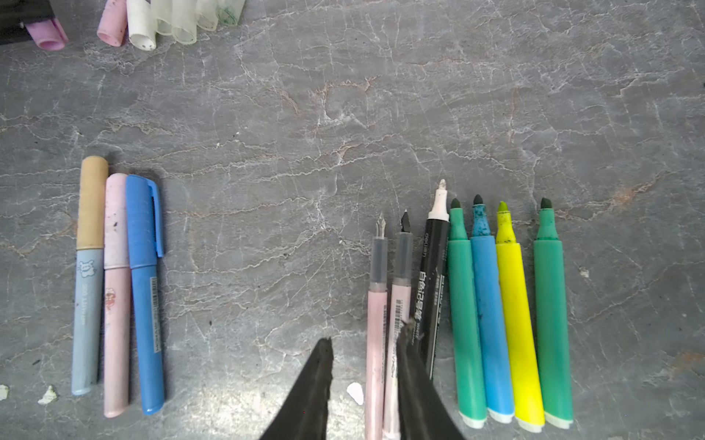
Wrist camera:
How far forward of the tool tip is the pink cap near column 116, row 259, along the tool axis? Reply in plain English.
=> The approach-axis offset between the TCP and the pink cap near column 116, row 259 is 66 millimeters.
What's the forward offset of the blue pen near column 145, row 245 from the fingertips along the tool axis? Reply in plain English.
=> Along the tool axis, the blue pen near column 145, row 245 sits beyond the tool tip by 72 millimeters.
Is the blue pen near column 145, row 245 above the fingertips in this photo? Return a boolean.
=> True.
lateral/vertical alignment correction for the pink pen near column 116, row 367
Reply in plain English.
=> For the TCP to aim directly at the pink pen near column 116, row 367, the required in-plane correction is 145 millimeters left and 57 millimeters down.
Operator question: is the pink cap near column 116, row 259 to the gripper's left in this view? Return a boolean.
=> true
